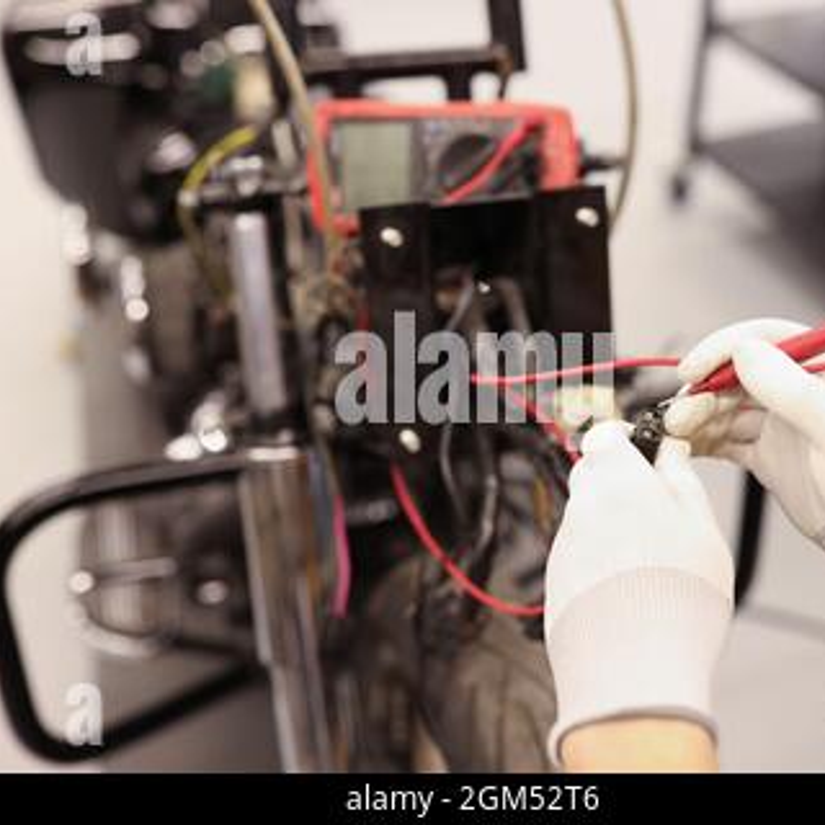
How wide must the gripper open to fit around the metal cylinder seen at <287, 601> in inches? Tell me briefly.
Probably around 1.7 inches.
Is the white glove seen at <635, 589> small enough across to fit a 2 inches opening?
No.
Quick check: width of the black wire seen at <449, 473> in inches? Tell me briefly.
Just about 0.3 inches.
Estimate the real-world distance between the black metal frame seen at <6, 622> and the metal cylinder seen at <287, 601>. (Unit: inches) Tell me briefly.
It's about 8.3 inches.
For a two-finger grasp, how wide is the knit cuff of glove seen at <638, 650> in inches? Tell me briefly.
Probably around 4.0 inches.
